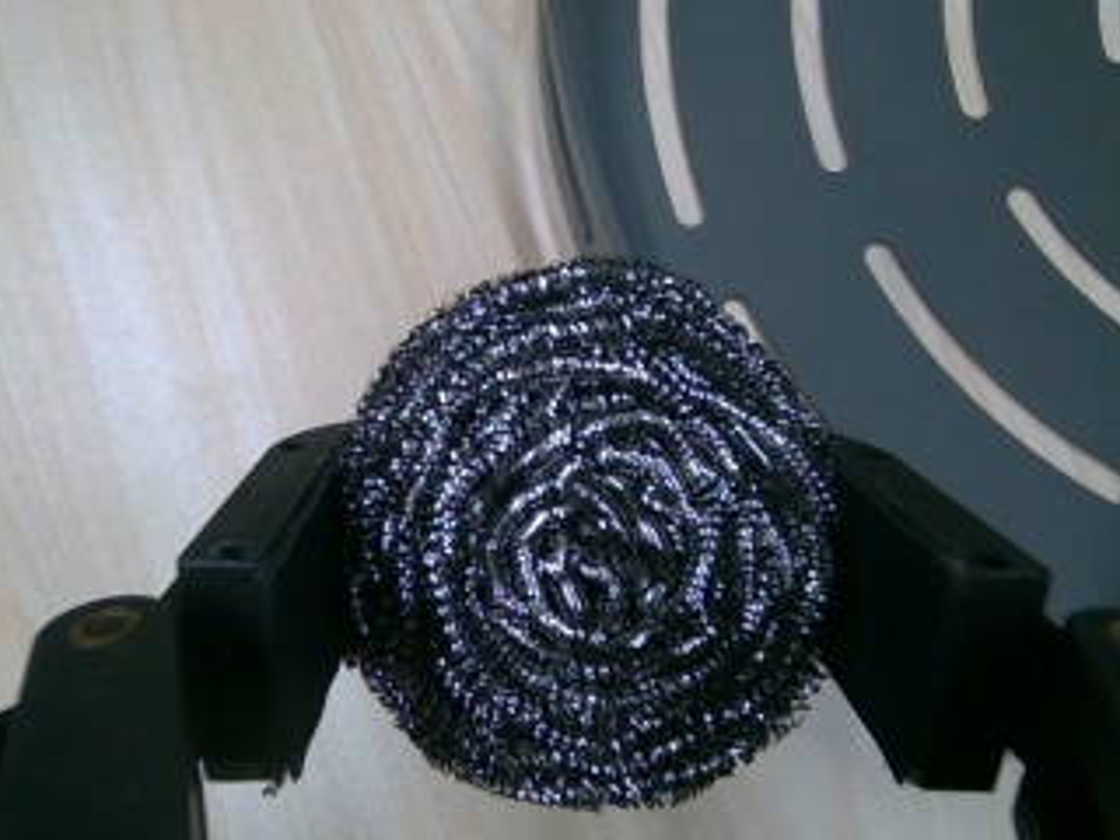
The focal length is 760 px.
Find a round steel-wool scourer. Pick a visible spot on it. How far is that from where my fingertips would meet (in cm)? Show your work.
Where the fingertips would meet: pixel (556, 463), depth ≈ 11.2 cm
Round steel-wool scourer: pixel (586, 463), depth ≈ 6.7 cm
Ahead = object depth - fingertip depth = 6.7 - 11.2 = -4.5 cm
Right of the fingertips ≈ -0.1 cm
Down from the fingertips ≈ -0.3 cm
Distance = sqrt(ahead^2 + right^2 + down^2) = sqrt((-4.5)^2 + (-0.1)^2 + (-0.3)^2) = 4.5 cm
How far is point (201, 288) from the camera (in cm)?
19.5
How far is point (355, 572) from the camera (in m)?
0.08
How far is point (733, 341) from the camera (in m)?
0.07
